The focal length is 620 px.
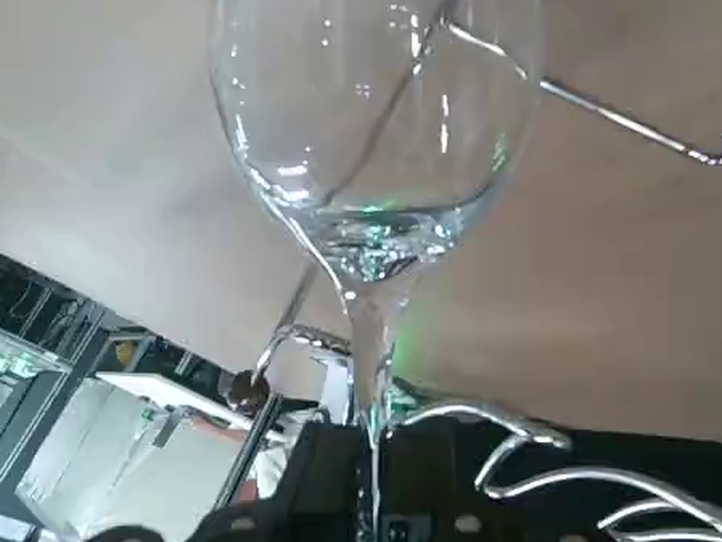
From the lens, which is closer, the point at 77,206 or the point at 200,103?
the point at 200,103

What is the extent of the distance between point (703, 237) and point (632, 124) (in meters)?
0.131

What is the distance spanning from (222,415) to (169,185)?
7.749ft

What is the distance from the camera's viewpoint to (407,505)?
112mm

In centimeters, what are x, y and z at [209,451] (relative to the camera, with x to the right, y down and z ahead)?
(-79.9, 96.0, 341.6)

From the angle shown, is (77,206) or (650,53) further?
(77,206)

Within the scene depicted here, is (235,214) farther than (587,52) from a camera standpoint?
Yes

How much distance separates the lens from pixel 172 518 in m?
3.469

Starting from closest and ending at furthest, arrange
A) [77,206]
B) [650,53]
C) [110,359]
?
1. [650,53]
2. [77,206]
3. [110,359]

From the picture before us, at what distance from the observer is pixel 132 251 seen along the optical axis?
1.080m

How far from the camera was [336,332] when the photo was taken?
1.046m

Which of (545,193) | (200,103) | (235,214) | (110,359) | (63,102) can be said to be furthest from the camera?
(110,359)

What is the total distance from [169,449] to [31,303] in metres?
1.818

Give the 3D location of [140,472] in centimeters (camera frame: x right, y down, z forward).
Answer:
(-127.4, 117.0, 376.1)

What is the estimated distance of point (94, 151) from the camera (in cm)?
77.0

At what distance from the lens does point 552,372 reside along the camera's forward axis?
827 mm

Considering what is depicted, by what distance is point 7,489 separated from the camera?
483.9 cm

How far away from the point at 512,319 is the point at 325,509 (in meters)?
0.641

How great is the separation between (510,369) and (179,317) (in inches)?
31.67

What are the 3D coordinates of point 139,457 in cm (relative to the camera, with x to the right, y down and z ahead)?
(-130.3, 110.2, 381.7)

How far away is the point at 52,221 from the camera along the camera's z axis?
110.5cm

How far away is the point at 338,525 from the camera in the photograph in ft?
0.361

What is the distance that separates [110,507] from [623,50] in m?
4.208
